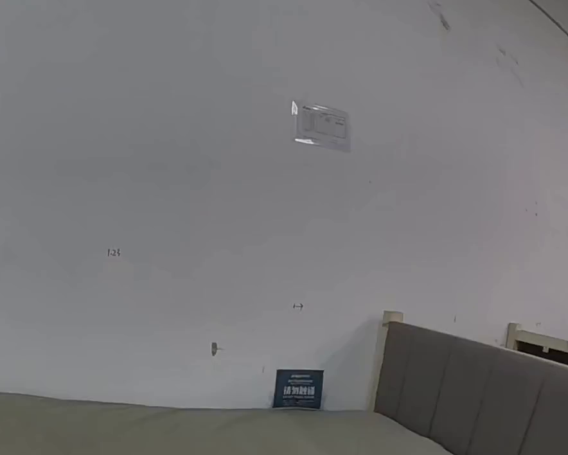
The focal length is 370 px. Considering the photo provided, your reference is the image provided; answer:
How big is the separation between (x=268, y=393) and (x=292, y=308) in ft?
0.967

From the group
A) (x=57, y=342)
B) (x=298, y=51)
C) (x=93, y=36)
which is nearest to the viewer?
(x=57, y=342)

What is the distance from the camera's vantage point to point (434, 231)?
1444mm

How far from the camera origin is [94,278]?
986 millimetres

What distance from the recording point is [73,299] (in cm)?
95.5

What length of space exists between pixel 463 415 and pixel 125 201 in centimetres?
112.0

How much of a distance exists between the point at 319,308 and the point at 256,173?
49.1 cm

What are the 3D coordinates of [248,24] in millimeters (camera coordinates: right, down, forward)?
(-80, -773, 1282)

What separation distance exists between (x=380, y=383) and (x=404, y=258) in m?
0.470

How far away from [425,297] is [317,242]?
0.514 metres

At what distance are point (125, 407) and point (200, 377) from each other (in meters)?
0.260

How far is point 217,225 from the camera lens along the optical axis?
114.2cm

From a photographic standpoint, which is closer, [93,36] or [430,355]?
[430,355]

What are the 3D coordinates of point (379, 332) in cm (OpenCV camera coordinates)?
(35.9, 35.7, 128.4)

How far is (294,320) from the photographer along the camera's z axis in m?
1.193

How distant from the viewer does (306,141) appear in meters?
1.290

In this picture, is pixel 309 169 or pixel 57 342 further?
pixel 309 169

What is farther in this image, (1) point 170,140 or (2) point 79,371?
(1) point 170,140

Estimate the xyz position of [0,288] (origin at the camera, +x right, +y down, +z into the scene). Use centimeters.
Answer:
(-86.3, 15.2, 87.4)

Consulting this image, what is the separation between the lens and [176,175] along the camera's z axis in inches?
44.01

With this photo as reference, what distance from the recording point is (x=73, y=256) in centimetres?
97.4

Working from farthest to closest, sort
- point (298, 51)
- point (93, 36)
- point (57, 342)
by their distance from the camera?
point (298, 51)
point (93, 36)
point (57, 342)

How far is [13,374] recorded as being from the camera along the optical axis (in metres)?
0.846
